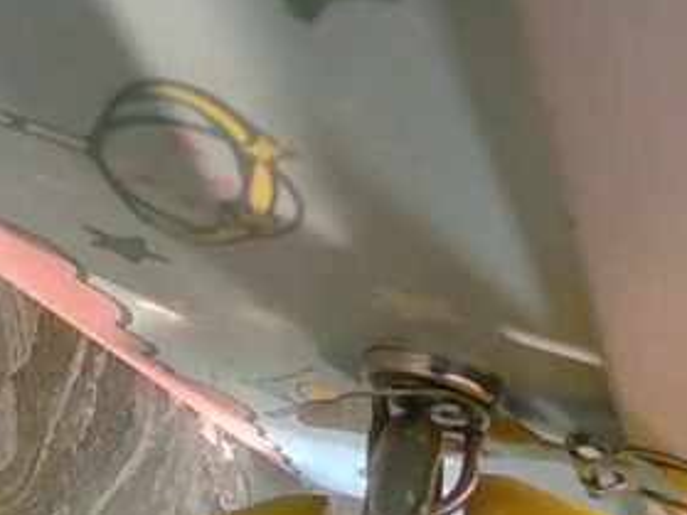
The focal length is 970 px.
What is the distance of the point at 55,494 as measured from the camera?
10.8 cm

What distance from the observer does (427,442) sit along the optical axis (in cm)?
8.7

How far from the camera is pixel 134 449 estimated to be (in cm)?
12.1

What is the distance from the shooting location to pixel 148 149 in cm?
6.6

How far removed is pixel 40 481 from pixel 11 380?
0.044 feet

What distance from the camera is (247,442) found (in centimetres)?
14.6

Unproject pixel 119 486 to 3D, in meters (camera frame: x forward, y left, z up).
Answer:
(0.119, 0.027, -0.027)

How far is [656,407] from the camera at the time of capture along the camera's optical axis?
8.0 centimetres

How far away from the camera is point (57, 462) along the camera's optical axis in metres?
0.108

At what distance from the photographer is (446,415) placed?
0.091 meters

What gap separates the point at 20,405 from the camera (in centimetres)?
10.1

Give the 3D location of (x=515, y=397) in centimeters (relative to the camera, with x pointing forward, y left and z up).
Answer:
(8.8, -1.6, -1.2)

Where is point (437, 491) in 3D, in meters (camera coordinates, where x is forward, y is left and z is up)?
(0.085, -0.008, -0.020)
